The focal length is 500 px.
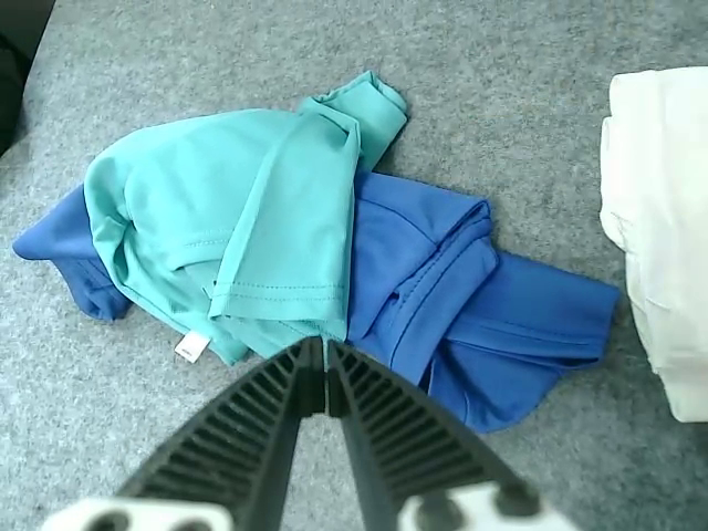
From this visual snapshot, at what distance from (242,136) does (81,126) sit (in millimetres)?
210

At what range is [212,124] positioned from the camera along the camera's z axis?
0.298 meters

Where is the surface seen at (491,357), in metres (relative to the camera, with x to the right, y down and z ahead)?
(0.068, 0.044, 0.242)

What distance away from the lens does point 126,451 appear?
30.8 centimetres

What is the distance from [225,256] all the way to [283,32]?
0.659 ft

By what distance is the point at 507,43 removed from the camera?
1.000ft

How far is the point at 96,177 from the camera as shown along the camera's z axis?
30.0 cm

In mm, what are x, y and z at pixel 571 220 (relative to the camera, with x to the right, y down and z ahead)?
(114, -24, 260)

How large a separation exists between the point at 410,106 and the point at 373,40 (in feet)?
0.210

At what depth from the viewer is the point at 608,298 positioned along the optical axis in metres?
0.236

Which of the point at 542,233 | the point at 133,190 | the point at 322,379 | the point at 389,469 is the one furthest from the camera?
the point at 133,190

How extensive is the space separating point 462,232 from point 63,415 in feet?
0.933

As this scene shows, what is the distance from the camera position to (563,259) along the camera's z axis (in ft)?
0.840

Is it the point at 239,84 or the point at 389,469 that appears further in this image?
the point at 239,84

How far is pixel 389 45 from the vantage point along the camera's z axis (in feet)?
1.098

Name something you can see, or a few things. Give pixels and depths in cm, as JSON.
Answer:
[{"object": "teal shirt", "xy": [221, 210], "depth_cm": 27.6}, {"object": "blue shirt", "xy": [477, 320], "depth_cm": 24.5}]

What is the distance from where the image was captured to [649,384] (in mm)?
227

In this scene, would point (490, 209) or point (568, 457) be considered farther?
point (490, 209)
